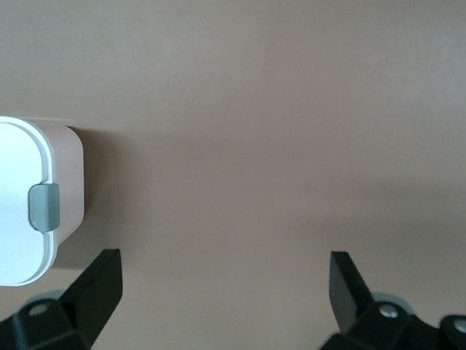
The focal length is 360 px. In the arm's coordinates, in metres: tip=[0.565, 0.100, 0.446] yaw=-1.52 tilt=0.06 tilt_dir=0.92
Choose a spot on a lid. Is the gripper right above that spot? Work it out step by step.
Lid: at (7, 190)
Going straight down, the gripper lands at: (256, 146)
Offset right in the picture ≈ -0.329 m
Offset up in the picture ≈ -0.039 m
Picture right, in the arm's axes = (cos(yaw), sin(yaw)) = (cos(-1.52), sin(-1.52)) = (0.051, -0.999)
Picture up, in the arm's axes = (-sin(yaw), cos(yaw)) = (0.999, 0.051)
Move = offset right × picture right + offset up × picture up = -0.329 × (0.051, -0.999) + (-0.039) × (0.999, 0.051) = (-0.056, 0.327) m
New position = tip + move = (0.565, 0.100) + (-0.056, 0.327) = (0.509, 0.427) m
Length of the move = √((-0.056)² + 0.327²) = 0.332 m
Lined up (within 0.02 m)? 0.332 ≥ 0.02, so no
